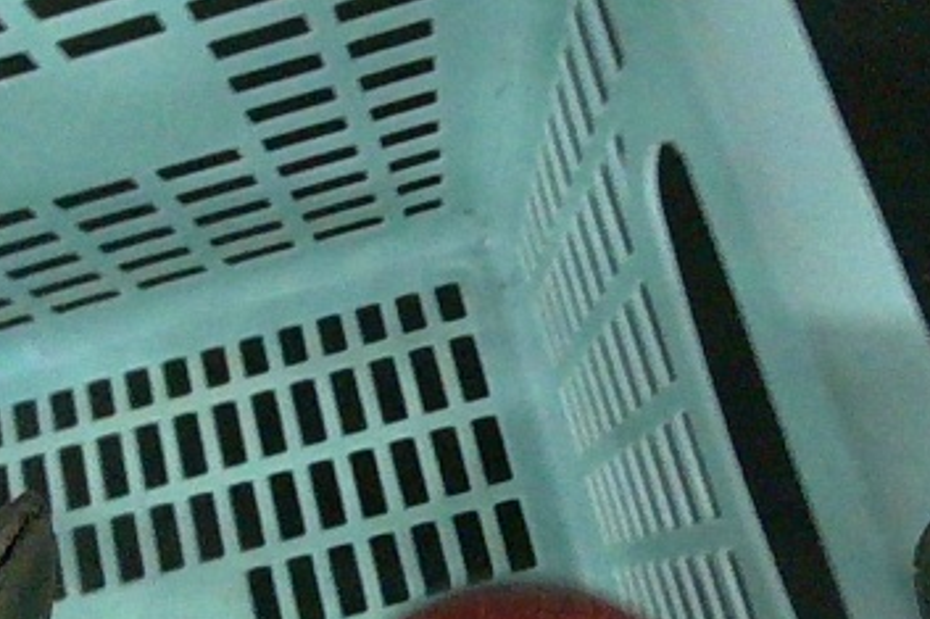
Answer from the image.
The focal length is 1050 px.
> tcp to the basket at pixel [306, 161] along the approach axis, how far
About 21.0 cm.
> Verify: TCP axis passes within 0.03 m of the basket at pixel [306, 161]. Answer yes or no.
No.
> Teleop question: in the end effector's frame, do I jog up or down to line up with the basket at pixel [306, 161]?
Down.
